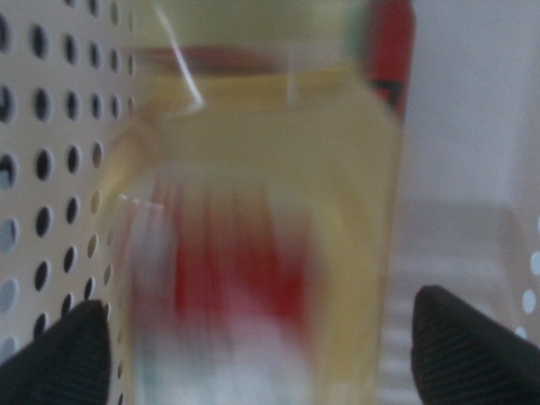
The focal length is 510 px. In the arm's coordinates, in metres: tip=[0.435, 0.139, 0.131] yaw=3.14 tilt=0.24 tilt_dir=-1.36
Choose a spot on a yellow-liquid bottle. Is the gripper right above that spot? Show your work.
Yellow-liquid bottle: at (260, 203)
Where the gripper would land: (272, 247)
Gap right in the picture: about -0.004 m
Gap up in the picture: about 0.018 m
Picture right, in the arm's axes = (cos(yaw), sin(yaw)) = (cos(3.14), sin(3.14)) = (-1.000, 0.002)
Picture up, in the arm's axes = (-sin(yaw), cos(yaw)) = (-0.002, -1.000)
Move = gap right * picture right + gap up * picture up = -0.004 * (-1.000, 0.002) + 0.018 * (-0.002, -1.000) = (0.004, -0.018) m
Goal = tip + move = (0.435, 0.139) + (0.004, -0.018) = (0.439, 0.121) m
Distance to move = sqrt(0.004^2 + (-0.018)^2) = 0.018 m
Lined up (within 0.02 m)? 0.018 < 0.02, so yes
